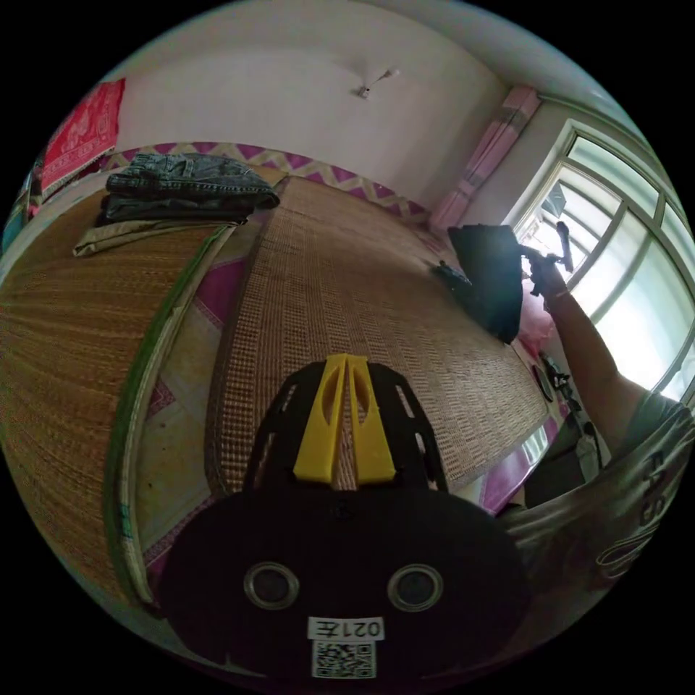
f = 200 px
Operator: Report the depth value at the point at column 441, row 239. Report lengths in cm. A rough figure will do.
Robot: 219
Operator: what is distance of the point at column 426, row 259 to the camera
Report lengths in cm. A rough figure will do.
Robot: 114
Operator: In this picture, how far from the camera is the point at column 364, row 247 in cm? A rough figure will do.
Robot: 77
Operator: Which of the point at column 407, row 327 and the point at column 213, row 350 is the camera farther from?
Robot: point at column 407, row 327
